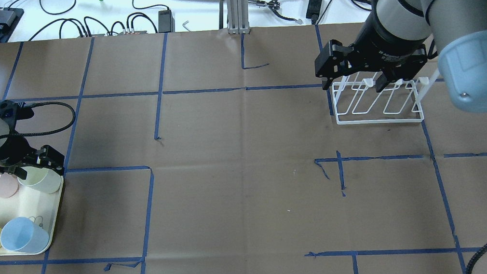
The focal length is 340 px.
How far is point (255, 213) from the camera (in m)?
0.83
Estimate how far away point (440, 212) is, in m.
0.80
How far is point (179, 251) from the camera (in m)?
0.80
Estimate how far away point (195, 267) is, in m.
0.78
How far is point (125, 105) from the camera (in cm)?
98.4
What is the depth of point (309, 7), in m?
1.19
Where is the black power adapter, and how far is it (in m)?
(167, 22), 1.198 m
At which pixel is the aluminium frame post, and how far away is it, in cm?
(238, 10), 99.3 cm
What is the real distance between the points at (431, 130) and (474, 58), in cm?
72.0
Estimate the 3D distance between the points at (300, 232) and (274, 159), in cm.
20.2
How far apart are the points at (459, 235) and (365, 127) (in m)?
0.34
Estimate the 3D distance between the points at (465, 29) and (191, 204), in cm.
68.0
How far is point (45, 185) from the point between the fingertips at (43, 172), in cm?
4.6
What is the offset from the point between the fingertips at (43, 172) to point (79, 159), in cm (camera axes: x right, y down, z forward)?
3.3, -3.4, 11.4
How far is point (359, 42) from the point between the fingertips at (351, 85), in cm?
13.0
